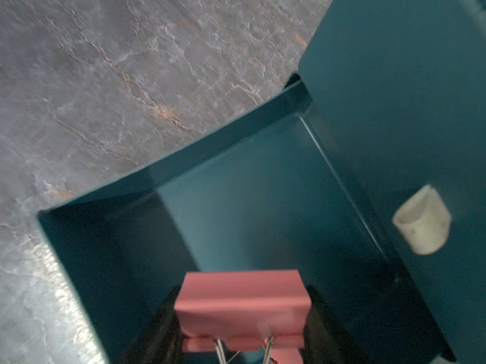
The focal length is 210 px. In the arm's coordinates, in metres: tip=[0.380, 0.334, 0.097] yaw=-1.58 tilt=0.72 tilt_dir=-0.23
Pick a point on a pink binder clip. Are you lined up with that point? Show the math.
Pink binder clip: at (242, 306)
Where the gripper would land if lowered straight down: (241, 300)
Gap right in the picture ≈ -0.004 m
Gap up in the picture ≈ 0.005 m (measured in the arm's xy plane; from this camera angle, the point appears below the landing spot)
Picture right, in the arm's axes = (cos(yaw), sin(yaw)) = (cos(-1.58), sin(-1.58)) = (-0.009, -1.000)
Picture up, in the arm's axes = (-sin(yaw), cos(yaw)) = (1.000, -0.009)
Move = gap right × picture right + gap up × picture up = -0.004 × (-0.009, -1.000) + 0.005 × (1.000, -0.009) = (0.005, 0.004) m
New position = tip + move = (0.380, 0.334) + (0.005, 0.004) = (0.385, 0.338) m
Distance to move = √(0.005² + 0.004²) = 0.006 m
Lined up (within 0.02 m)? 0.006 < 0.02, so yes
